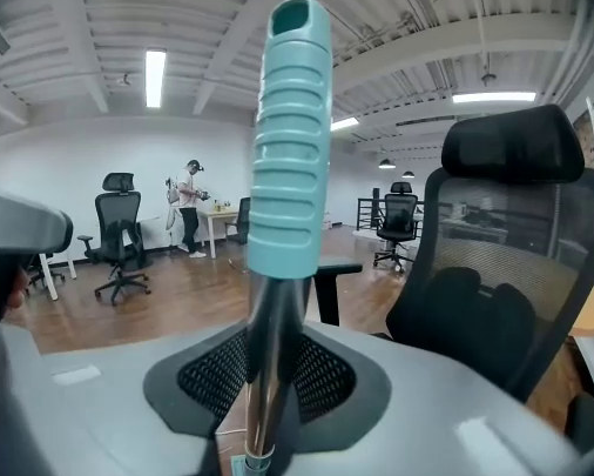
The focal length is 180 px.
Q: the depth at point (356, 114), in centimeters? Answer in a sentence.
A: The camera sees point (356, 114) at a depth of 355.5 centimeters.
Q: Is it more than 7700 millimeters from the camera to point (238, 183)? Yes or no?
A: no
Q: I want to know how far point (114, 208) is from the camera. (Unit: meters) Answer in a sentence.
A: Point (114, 208) sits 1.085 meters from the camera.
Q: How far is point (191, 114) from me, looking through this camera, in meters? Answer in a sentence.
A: The distance from the camera to point (191, 114) is 2.541 meters.
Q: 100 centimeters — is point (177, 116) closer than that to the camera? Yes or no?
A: no
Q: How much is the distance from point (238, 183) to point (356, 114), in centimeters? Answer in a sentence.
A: From point (238, 183) to point (356, 114) it is 314.0 centimeters.
